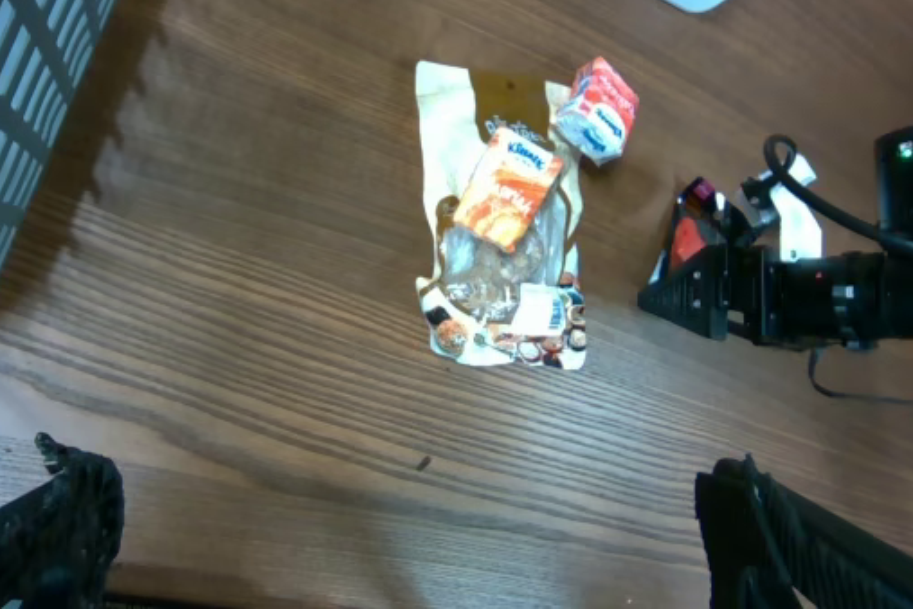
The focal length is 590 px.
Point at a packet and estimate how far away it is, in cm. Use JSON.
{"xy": [503, 301], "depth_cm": 43.4}
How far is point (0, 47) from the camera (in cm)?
19.9
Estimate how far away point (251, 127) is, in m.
0.399
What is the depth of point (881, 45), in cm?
60.8
